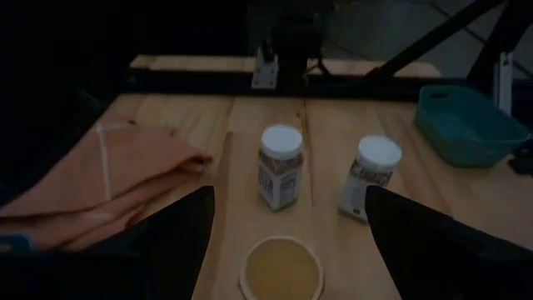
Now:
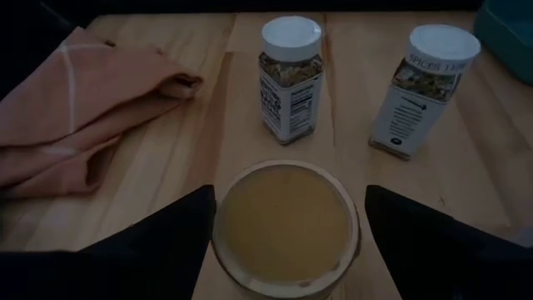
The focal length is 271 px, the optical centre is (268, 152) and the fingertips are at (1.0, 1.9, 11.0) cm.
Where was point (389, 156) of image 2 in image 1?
[352, 221]
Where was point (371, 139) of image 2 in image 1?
[340, 208]
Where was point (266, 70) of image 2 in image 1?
[264, 161]
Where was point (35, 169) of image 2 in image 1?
[79, 232]
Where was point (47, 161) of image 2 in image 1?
[89, 225]
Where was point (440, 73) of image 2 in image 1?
[377, 172]
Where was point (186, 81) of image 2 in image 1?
[200, 160]
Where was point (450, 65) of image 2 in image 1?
[383, 167]
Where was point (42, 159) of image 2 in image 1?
[85, 223]
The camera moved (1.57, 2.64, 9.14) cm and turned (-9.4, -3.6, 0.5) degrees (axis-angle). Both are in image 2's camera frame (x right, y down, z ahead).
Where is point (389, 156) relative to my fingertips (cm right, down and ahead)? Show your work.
In image 1: (352, 221)
Lens distortion: small
Without the rotation = (352, 221) rotated by (9.4, 3.6, -0.5) degrees = (369, 175)
Parallax in x = 369 - 389 = -20 px
Pixels from centre = 369 - 268 = 101 px
Depth = (focal length * move right - pixels from centre * move ahead) / parallax = (271 * 1.57 - 101 * 9.14) / (-20) = (425.47 - 923.14) / (-20) = -497.67 / (-20) = 24.9 cm
Right of the camera = (x - centre x) * depth / focal length = (389 - 268) * 24.9 / 271 = 11.1 cm
Down from the camera = (y - centre y) * depth / focal length = (156 - 152) * 24.9 / 271 = 0.4 cm
From the fingertips = (right, down, depth) - fingertips = (11.1, 0.4, 24.9) - (1.0, 1.9, 11.0) = (10.1, -1.5, 13.9) cm
Would closing now pinch that exact spot? no
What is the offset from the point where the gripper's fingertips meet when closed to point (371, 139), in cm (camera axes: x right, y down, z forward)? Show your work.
In image 1: (340, 208)
Lens distortion: small
Without the rotation = (340, 208) rotated by (9.4, 3.6, -0.5) degrees = (357, 163)
Parallax in y = 163 - 139 = 24 px
Pixels from centre = 163 - 152 = 11 px
Depth = (focal length * move down - pixels from centre * move ahead) / parallax = (271 * 2.64 - 11 * 9.14) / 24 = (715.44 - 100.54) / 24 = 614.9 / 24 = 25.6 cm
Right of the camera: about 9.9 cm
Down from the camera: about -1.2 cm
From the fingertips = (right, down, depth) - fingertips = (9.9, -1.2, 25.6) - (1.0, 1.9, 11.0) = (8.9, -3.1, 14.6) cm
Would closing now pinch that exact spot? no
